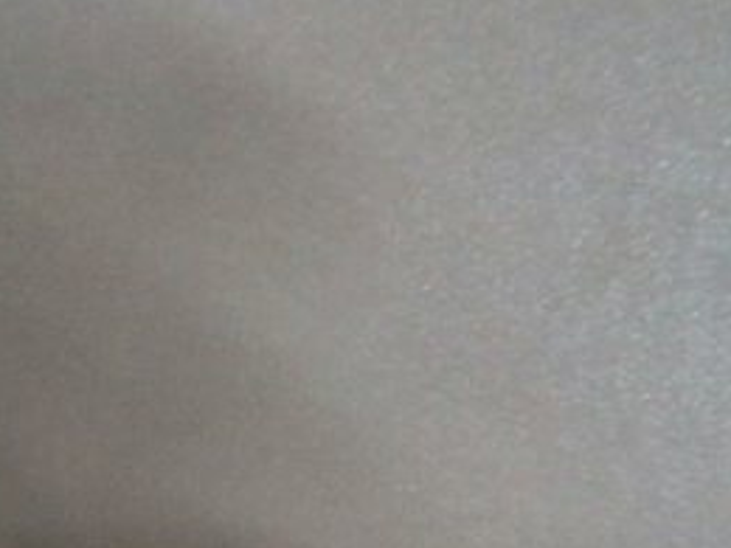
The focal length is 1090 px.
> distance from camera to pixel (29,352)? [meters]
0.136 m.
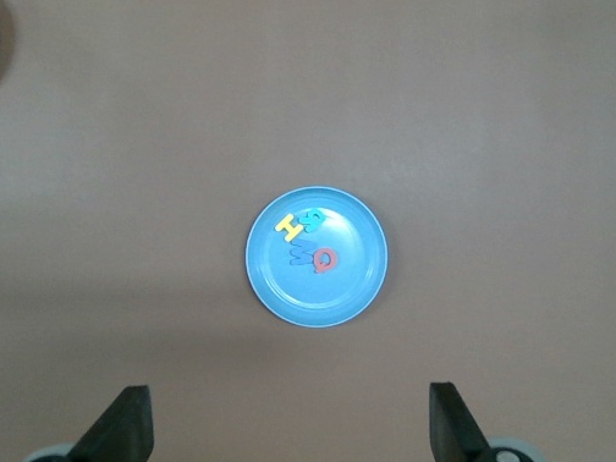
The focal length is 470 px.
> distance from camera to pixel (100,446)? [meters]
0.118 m.
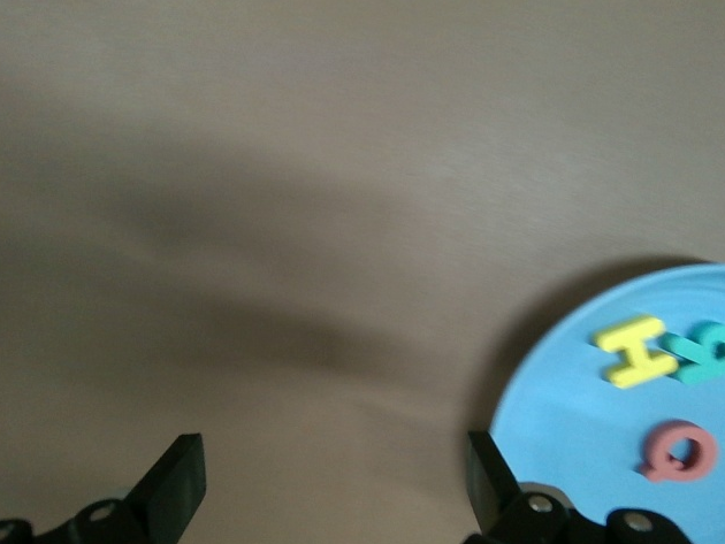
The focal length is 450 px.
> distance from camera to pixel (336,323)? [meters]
0.229 m.
